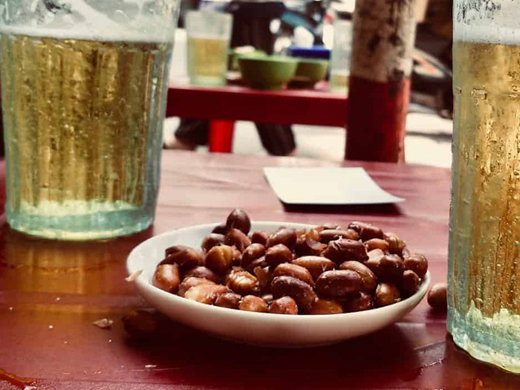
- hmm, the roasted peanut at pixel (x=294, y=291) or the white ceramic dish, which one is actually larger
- Larger one: the white ceramic dish.
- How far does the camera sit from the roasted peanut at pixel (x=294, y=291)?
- That's 395 mm.
